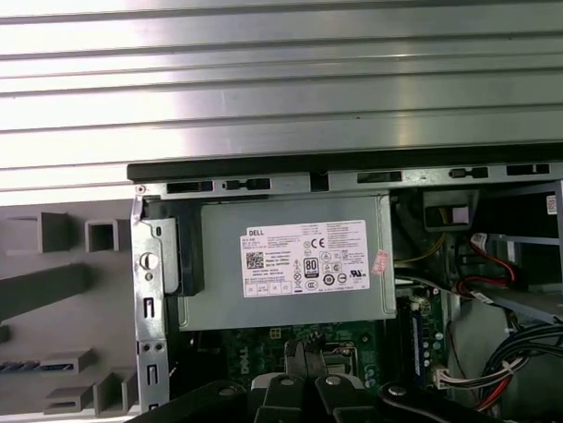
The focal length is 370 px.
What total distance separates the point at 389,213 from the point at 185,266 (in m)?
0.127

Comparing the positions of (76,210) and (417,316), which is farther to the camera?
(76,210)

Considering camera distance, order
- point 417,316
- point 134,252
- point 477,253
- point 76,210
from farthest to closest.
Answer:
point 76,210 > point 417,316 > point 477,253 > point 134,252

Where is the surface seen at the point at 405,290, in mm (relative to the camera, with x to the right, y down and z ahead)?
(124, 79, 364)

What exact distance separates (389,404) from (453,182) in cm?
15.8

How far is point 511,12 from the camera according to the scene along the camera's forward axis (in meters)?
0.395

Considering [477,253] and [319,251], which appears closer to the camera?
[319,251]

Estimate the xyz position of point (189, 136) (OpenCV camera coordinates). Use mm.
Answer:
(-95, -78, 380)

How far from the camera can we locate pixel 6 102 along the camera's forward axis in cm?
37.8

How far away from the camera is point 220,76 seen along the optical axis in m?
0.383

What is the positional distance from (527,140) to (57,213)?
1.609ft

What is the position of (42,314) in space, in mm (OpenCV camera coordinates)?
(-241, 104, 364)

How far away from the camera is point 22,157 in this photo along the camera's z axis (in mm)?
376

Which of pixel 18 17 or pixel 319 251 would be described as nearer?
pixel 319 251

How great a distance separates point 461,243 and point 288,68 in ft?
0.817

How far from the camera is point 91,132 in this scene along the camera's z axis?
378mm

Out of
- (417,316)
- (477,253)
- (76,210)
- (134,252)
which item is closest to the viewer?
(134,252)

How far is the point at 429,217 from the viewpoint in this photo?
23.1 cm

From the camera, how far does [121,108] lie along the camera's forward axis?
0.379 m

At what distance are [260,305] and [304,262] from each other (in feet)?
0.121

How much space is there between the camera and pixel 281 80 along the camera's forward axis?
1.263 feet

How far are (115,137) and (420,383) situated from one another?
38.7cm

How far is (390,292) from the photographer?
0.736 ft
